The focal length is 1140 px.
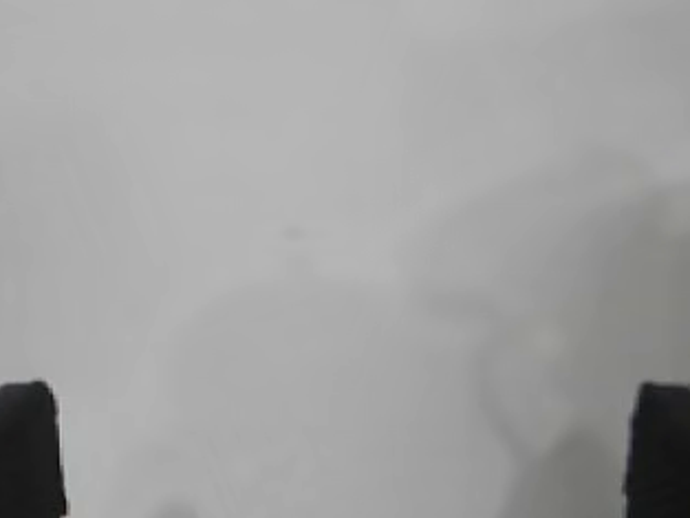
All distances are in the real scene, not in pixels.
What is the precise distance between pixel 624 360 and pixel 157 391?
0.143 metres

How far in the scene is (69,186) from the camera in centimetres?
28.9

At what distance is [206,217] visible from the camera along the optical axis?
301 millimetres

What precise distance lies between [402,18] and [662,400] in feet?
0.866

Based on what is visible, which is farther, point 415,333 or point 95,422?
point 415,333

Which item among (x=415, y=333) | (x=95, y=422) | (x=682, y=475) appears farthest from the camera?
(x=415, y=333)

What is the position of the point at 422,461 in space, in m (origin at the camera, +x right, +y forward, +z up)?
(0.020, 0.296, -0.052)

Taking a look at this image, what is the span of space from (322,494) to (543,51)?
178 mm

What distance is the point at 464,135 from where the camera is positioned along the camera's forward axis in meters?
0.352

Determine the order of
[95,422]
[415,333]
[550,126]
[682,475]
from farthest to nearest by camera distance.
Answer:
[550,126], [415,333], [95,422], [682,475]

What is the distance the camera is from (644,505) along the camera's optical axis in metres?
0.119

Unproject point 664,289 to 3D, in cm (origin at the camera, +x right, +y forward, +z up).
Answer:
(10.0, 35.7, -1.0)

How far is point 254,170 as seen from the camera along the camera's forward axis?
31.4cm

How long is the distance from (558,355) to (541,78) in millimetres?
100

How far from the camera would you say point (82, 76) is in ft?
1.000

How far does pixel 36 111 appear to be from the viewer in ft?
0.967

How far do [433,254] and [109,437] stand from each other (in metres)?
0.109

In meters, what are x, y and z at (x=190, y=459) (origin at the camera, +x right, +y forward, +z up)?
(-0.036, 0.271, -0.047)

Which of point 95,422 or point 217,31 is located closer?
point 95,422

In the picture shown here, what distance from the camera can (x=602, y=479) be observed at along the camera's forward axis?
317mm

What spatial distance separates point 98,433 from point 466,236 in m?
0.125

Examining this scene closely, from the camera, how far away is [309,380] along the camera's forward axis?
11.54 inches
